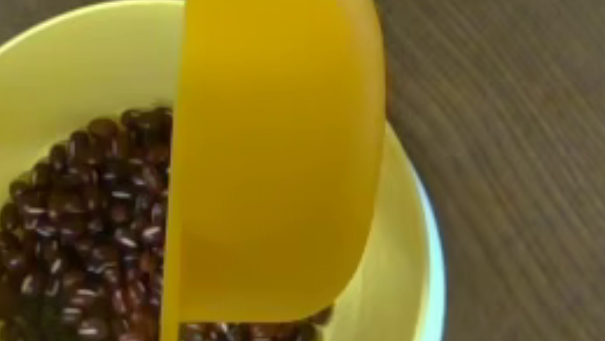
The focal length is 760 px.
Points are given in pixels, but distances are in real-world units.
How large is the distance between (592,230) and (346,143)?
0.19 m

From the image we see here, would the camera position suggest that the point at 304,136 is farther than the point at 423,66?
No

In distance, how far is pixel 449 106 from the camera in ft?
0.91

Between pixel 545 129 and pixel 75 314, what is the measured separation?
175 millimetres

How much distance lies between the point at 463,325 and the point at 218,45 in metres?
0.18

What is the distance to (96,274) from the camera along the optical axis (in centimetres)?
19.5

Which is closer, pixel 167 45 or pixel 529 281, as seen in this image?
pixel 167 45

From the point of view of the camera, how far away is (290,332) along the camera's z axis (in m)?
0.20

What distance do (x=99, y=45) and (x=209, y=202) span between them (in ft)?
0.32

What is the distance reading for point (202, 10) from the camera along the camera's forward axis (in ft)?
0.35

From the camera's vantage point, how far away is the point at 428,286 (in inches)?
6.68

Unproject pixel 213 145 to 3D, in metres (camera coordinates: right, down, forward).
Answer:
(-0.012, -0.003, 0.103)

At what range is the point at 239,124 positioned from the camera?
0.10 meters

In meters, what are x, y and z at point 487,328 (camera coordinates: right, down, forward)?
(0.058, 0.050, 0.259)

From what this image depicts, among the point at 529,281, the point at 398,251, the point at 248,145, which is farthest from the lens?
the point at 529,281

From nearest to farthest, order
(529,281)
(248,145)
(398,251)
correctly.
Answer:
(248,145) < (398,251) < (529,281)

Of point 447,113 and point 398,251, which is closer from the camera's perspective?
point 398,251

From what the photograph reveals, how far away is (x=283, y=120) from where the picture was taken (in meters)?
0.11

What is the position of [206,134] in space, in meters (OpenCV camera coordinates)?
(-0.013, -0.005, 0.103)

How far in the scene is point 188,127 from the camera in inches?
4.02

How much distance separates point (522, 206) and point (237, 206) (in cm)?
18.5

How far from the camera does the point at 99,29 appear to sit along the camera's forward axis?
18.0 cm

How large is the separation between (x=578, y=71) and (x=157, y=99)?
0.522 feet
